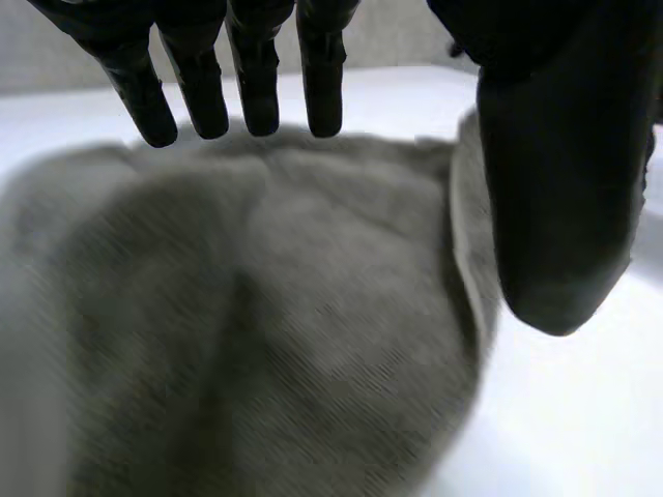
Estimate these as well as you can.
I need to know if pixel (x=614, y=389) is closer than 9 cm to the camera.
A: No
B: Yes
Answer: A
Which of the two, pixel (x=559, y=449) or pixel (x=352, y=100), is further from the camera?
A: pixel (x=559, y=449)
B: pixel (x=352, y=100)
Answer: B
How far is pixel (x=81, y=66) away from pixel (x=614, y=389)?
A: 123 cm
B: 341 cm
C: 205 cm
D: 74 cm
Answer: D
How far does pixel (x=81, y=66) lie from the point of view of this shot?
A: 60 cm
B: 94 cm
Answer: A
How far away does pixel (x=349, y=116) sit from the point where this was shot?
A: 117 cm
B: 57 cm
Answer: B
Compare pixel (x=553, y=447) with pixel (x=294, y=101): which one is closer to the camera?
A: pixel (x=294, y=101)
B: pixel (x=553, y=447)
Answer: B
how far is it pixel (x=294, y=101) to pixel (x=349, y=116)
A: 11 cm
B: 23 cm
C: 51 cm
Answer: A
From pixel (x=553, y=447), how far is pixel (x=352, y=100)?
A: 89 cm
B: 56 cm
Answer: B
